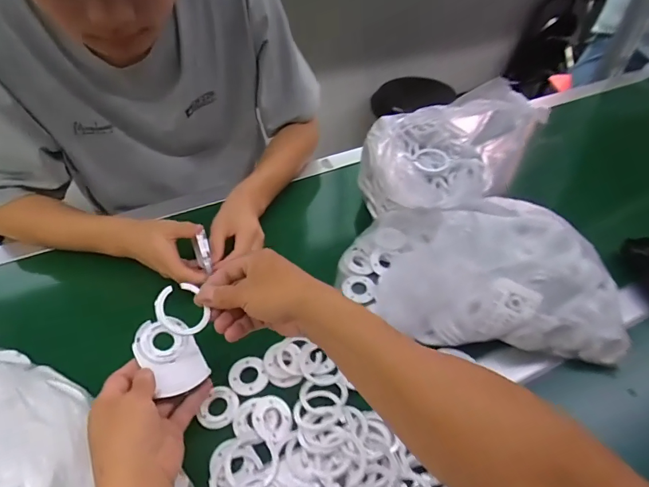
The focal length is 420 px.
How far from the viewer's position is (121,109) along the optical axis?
0.587 metres

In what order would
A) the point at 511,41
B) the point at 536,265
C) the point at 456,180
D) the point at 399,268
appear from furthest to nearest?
the point at 511,41 → the point at 456,180 → the point at 399,268 → the point at 536,265

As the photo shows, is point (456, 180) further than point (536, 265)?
Yes

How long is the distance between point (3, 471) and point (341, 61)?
219.1 centimetres

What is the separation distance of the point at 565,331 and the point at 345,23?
1965 millimetres

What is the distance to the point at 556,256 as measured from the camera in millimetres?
473

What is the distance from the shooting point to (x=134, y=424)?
32.6 centimetres

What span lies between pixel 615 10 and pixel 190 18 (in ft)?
4.226

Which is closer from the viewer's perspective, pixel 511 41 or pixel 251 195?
pixel 251 195

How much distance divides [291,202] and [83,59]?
1.996ft

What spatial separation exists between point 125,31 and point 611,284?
1.933 ft

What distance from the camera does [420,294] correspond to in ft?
1.650

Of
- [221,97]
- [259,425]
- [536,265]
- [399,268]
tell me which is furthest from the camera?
[221,97]

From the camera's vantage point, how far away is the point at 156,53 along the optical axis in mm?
557

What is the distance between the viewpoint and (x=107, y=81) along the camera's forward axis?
0.557m

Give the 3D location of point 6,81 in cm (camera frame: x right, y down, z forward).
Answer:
(-38.6, -19.6, 50.4)

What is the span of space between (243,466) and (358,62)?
208.9 cm

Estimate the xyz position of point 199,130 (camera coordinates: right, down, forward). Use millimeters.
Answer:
(-198, -177, 655)

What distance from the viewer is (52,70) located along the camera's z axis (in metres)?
0.524

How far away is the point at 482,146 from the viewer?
616 millimetres

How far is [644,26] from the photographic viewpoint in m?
0.905

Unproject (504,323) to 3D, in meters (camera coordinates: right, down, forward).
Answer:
(0.196, 0.087, 0.452)

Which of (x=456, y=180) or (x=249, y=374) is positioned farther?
(x=456, y=180)
